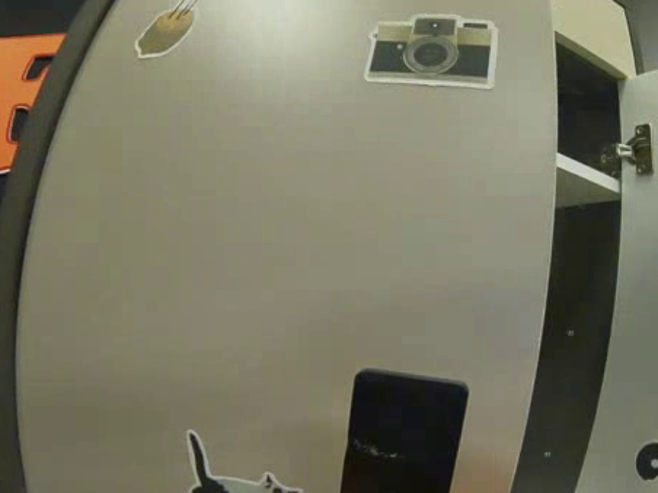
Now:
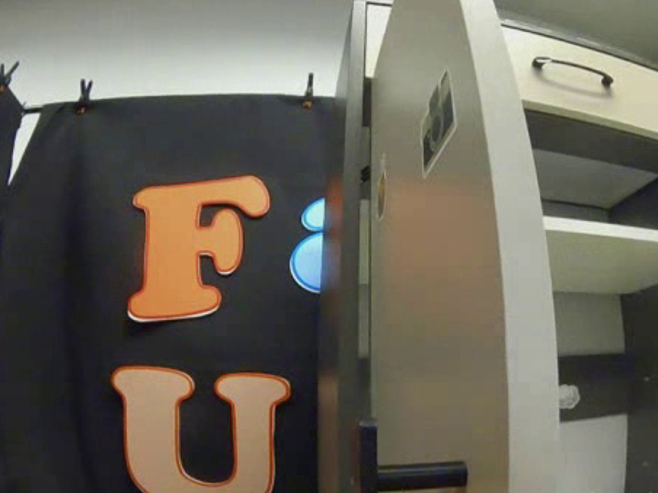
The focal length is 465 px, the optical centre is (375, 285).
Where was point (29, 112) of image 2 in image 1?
out of view
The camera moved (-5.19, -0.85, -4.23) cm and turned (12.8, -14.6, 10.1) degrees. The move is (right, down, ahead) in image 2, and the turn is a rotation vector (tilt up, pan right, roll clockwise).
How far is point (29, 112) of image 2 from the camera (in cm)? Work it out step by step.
Match in image 1: out of view, so can't triangulate
Estimated depth ≈ 30.1 cm
